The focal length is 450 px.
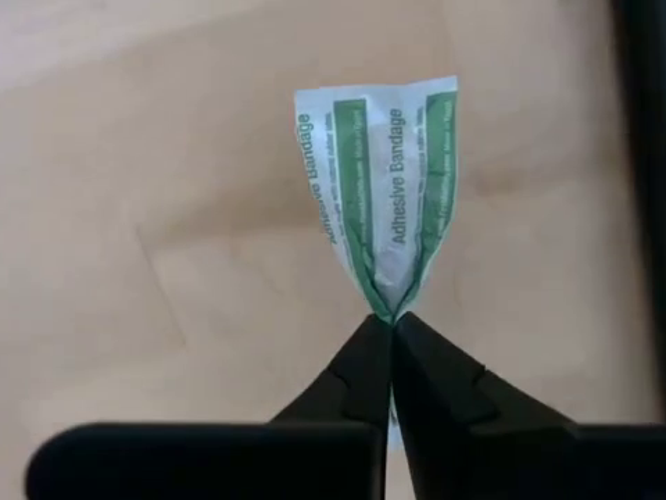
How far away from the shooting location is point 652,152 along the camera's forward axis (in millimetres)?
132

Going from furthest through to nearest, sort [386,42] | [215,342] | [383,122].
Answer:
[215,342] → [386,42] → [383,122]

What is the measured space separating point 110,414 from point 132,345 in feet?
0.096

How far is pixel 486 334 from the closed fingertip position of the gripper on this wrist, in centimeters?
5.9

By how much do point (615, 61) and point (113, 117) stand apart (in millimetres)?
147

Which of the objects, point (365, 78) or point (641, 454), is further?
point (365, 78)

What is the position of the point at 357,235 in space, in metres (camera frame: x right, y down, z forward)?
(0.005, -0.003, 0.098)

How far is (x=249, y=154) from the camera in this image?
136 mm

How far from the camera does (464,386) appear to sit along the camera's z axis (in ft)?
0.221

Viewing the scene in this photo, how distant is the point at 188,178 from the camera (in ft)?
0.452

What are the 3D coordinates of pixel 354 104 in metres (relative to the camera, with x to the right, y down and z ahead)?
(0.004, -0.030, 0.093)

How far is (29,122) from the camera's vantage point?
0.437ft

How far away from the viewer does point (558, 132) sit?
0.133 metres

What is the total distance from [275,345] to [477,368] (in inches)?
3.60

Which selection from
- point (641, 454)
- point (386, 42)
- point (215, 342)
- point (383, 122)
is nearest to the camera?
point (641, 454)

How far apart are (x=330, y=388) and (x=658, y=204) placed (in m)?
0.127

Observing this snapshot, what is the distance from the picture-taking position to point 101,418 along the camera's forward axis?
6.32 inches

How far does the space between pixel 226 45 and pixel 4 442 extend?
15.9cm

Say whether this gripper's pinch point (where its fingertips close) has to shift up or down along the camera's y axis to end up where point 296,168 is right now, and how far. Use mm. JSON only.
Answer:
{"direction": "up", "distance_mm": 44}

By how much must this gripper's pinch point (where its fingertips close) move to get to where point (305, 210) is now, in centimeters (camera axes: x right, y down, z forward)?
(-2.1, -3.1, 3.1)

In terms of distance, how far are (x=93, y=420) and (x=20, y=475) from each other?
0.039m

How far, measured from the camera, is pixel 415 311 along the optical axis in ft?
0.492

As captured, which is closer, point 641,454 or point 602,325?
point 641,454

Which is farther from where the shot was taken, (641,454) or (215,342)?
(215,342)

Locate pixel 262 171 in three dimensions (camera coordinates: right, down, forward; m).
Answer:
(-0.021, -0.024, 0.137)

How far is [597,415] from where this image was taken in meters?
0.161

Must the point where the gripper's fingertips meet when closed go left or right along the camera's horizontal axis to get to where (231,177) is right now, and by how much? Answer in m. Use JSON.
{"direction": "left", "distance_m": 0.044}
